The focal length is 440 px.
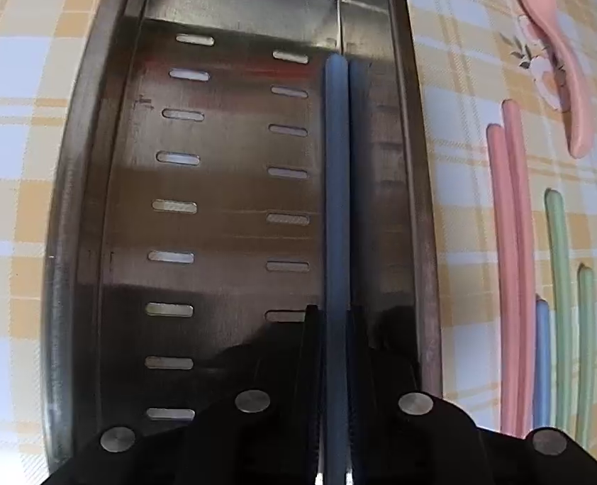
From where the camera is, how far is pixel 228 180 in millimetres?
141

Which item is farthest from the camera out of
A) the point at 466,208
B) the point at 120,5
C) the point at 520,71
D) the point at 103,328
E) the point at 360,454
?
the point at 520,71

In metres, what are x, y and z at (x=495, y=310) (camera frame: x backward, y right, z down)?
(-0.167, 0.081, 0.030)

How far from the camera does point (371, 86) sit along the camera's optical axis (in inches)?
5.47

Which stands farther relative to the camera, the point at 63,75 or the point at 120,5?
the point at 63,75

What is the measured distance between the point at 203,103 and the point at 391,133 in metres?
0.07

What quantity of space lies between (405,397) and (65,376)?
6.9 centimetres

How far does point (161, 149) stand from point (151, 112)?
0.045 ft

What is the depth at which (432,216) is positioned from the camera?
116 millimetres

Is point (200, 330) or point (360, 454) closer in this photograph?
point (360, 454)

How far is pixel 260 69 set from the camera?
0.499 feet

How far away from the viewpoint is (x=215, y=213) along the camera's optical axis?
0.14 metres

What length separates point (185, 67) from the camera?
5.61 inches

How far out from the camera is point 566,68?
0.20 m

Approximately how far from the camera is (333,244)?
14.6 cm

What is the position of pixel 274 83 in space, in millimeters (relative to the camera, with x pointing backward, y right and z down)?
(-153, -9, -58)

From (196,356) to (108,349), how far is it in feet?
0.09

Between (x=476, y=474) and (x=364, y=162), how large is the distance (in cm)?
10.5

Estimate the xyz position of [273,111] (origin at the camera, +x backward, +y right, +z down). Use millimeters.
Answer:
(-151, -9, -46)

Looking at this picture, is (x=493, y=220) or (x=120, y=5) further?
(x=493, y=220)

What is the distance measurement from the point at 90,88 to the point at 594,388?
250mm

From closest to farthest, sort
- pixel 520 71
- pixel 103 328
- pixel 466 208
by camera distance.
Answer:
pixel 103 328, pixel 466 208, pixel 520 71

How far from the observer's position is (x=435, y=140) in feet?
0.57
